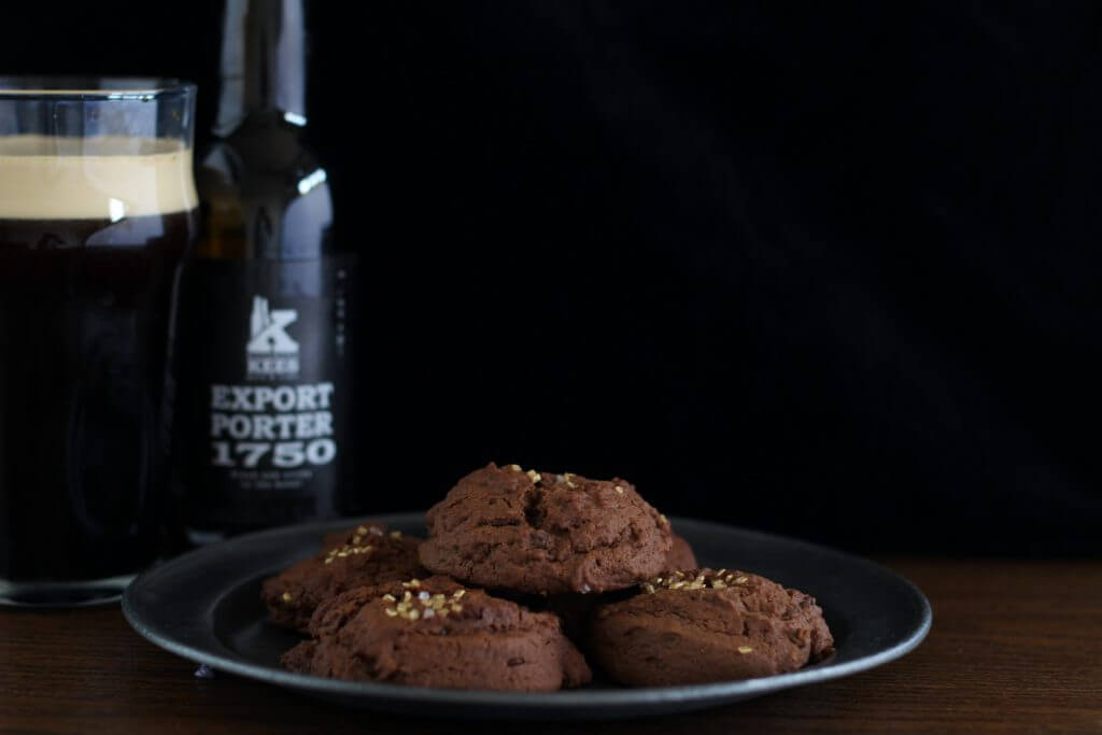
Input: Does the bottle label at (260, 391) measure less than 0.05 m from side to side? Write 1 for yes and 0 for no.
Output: 0
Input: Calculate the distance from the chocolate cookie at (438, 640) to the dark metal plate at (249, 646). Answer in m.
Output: I'd say 0.089 m.
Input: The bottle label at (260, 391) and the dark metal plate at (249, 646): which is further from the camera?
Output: The more distant is the bottle label.
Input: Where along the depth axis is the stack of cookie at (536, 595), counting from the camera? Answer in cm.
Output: Depth: 65.8 cm.
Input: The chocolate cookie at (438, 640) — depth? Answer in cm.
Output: 62.2 cm.
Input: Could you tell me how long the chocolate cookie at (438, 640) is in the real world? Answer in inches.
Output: 3.2 in, roughly.
